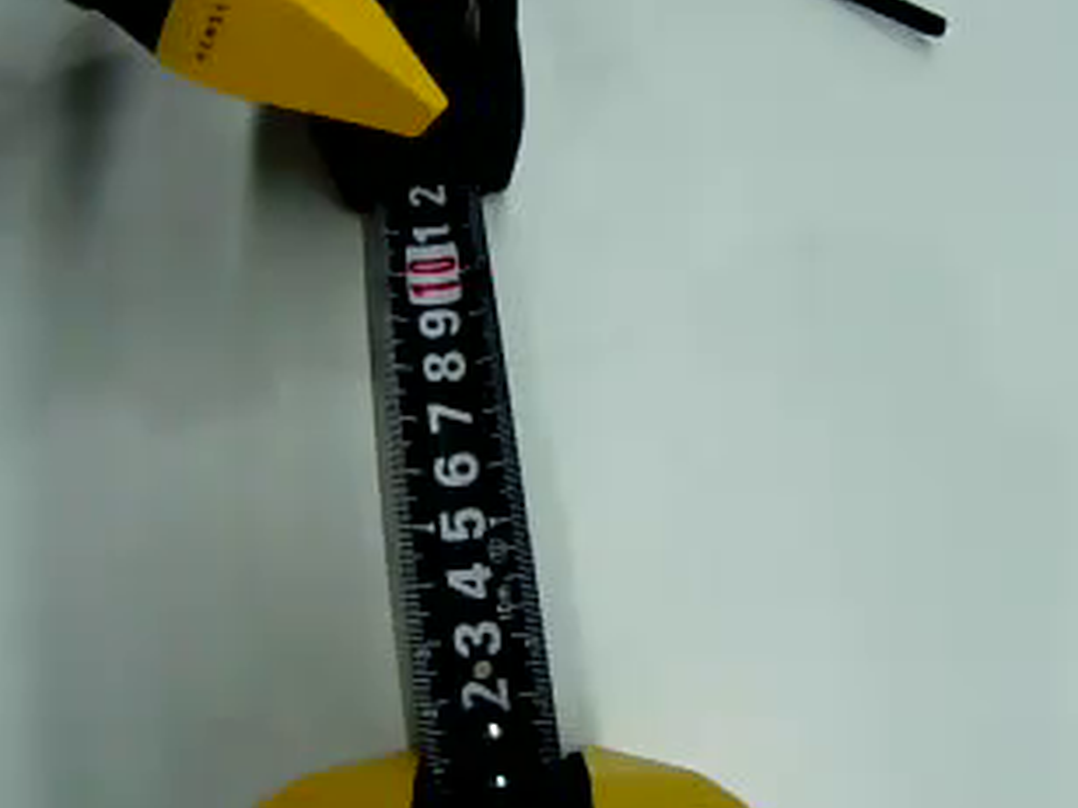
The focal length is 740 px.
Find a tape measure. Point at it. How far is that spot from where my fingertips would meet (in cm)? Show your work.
Where the fingertips would meet: pixel (530, 745), depth: about 12.5 cm
Tape measure: pixel (463, 557), depth: about 12.2 cm
Forward = object depth - fingertip depth = 12.2 - 12.5 = -0.3 cm
Right of the fingertips: about -1.2 cm
Down from the fingertips: about -3.7 cm
Total distance = sqrt(forward^2 + right^2 + down^2) = sqrt((-0.3)^2 + (-1.2)^2 + (-3.7)^2) = 3.9 cm
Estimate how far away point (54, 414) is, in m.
0.147
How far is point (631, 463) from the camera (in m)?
0.143
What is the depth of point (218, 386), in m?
0.149
